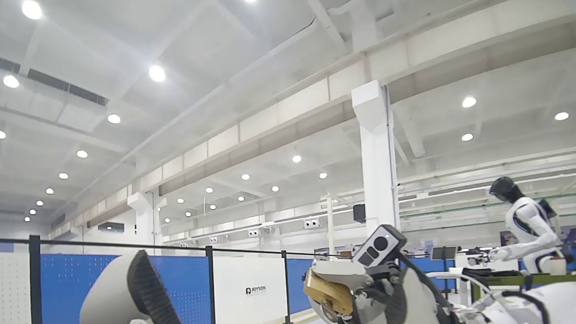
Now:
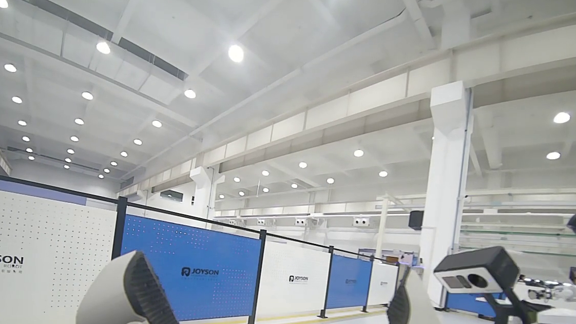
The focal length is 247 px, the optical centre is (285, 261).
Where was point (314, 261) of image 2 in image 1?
[270, 269]
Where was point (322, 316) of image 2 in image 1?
[287, 322]
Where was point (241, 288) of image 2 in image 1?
[196, 312]
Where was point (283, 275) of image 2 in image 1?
[240, 289]
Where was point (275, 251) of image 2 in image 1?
[231, 266]
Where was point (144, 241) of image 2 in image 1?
[72, 280]
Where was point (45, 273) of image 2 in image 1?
out of view
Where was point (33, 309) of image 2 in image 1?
out of view
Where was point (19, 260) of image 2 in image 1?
out of view
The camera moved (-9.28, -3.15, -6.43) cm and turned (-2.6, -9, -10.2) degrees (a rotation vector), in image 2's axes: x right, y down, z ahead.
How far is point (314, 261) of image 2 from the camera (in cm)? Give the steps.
Same point in image 1: (270, 269)
Lens distortion: small
With the camera's turn undone = (270, 269) rotated by (2.6, 9, 10.2) degrees = (309, 258)
Shift in x = 309 - 314 = -5 px, too small to triangulate
Estimated depth ≈ 366.8 cm
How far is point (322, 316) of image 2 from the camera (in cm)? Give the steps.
Same point in image 1: (287, 322)
Lens distortion: small
With the camera's turn undone = (287, 322) rotated by (2.6, 9, 10.2) degrees = (316, 314)
Shift in x = 316 - 322 = -6 px, too small to triangulate
Estimated depth ≈ 392.8 cm
